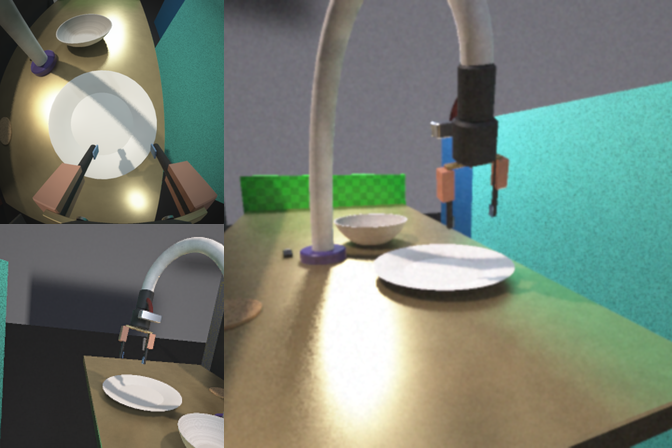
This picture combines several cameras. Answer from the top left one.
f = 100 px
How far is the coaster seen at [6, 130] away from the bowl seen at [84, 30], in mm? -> Approx. 426 millimeters.
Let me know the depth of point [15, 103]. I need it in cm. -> Approx. 23.0 centimeters.
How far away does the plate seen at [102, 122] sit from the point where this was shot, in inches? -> Approx. 9.2 inches.
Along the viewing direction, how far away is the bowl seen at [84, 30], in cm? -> Approx. 28.6 centimeters.
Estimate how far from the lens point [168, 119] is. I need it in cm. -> Approx. 76.4 centimeters.
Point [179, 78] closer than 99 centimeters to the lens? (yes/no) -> Yes.
